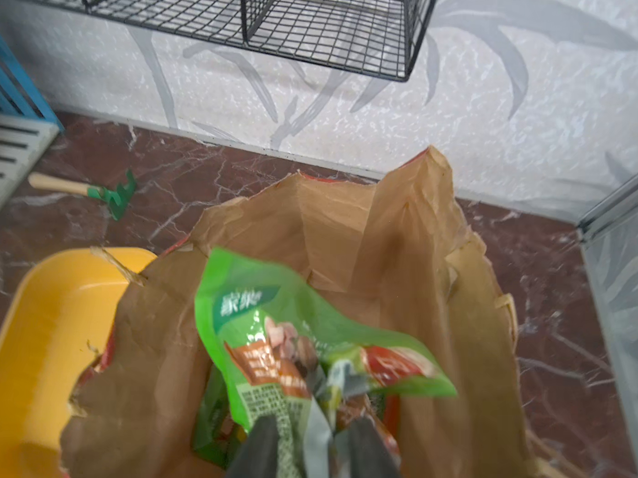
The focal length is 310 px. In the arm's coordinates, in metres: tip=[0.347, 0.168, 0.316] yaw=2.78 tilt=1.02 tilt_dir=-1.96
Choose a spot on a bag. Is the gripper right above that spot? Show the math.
Bag: at (124, 453)
Where the gripper would land: (313, 428)
Error right in the picture ≈ -0.093 m
Error up in the picture ≈ -0.006 m
Picture right, in the arm's axes = (cos(yaw), sin(yaw)) = (cos(2.78), sin(2.78)) = (-0.935, 0.354)
Picture up, in the arm's axes = (-sin(yaw), cos(yaw)) = (-0.354, -0.935)
Move = error right * picture right + error up * picture up = -0.093 * (-0.935, 0.354) + (-0.006) * (-0.354, -0.935) = (0.089, -0.027) m
Goal = tip + move = (0.347, 0.168) + (0.089, -0.027) = (0.436, 0.141) m
Distance to move = sqrt(0.089^2 + (-0.027)^2) = 0.093 m
Lined up (within 0.02 m)? 0.093 >= 0.02, so no
